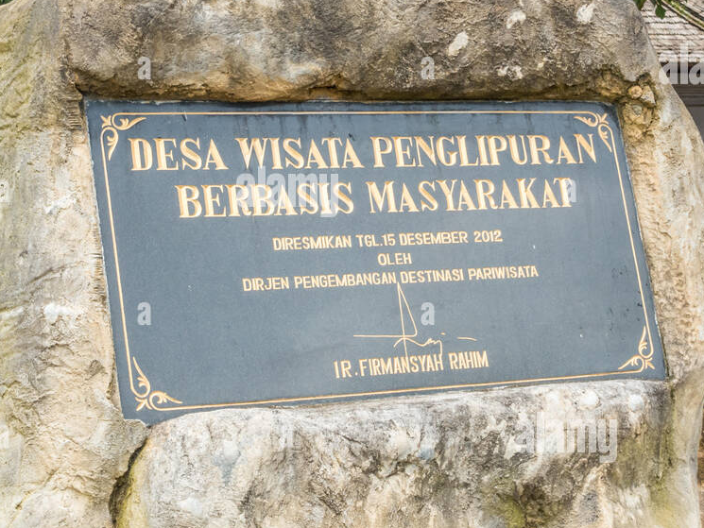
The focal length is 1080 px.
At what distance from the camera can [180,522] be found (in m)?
2.33

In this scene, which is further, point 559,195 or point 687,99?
point 687,99

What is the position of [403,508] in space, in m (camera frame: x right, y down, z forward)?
(0.12, 0.57, 2.55)

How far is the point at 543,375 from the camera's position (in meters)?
2.86

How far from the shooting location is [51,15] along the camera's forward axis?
2.46 meters

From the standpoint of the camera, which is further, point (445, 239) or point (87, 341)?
point (445, 239)

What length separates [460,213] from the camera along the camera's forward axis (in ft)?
9.50

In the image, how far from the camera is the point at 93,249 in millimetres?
2470

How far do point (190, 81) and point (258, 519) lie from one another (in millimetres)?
1059

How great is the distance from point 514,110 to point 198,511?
4.67ft

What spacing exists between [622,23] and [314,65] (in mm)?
929

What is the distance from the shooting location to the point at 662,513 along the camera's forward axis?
9.55ft

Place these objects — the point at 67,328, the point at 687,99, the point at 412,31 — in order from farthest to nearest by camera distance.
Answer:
1. the point at 687,99
2. the point at 412,31
3. the point at 67,328

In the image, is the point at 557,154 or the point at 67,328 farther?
the point at 557,154

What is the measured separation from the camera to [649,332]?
118 inches

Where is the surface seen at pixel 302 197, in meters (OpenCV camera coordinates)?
(-0.13, -0.17, 2.74)

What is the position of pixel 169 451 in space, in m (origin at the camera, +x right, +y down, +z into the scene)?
(-0.40, 0.41, 2.36)

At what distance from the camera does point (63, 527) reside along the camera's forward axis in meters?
2.32

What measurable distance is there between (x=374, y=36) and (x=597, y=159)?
2.51 feet

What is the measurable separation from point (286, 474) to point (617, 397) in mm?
922

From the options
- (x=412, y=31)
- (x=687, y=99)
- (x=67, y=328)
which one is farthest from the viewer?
(x=687, y=99)

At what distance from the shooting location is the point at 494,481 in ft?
8.78

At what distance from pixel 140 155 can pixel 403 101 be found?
2.44ft
